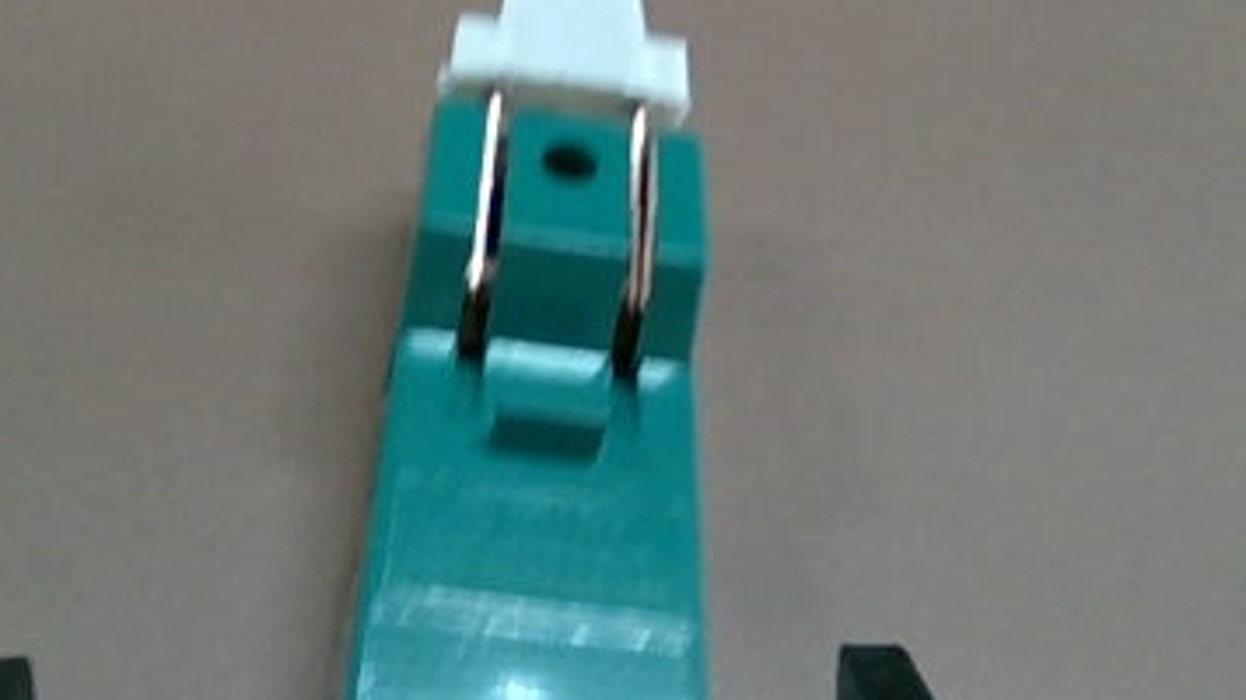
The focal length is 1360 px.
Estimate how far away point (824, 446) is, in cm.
22.4
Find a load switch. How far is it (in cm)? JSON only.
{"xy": [540, 523], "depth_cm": 16.7}
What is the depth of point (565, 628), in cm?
15.8
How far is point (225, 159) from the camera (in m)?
0.25
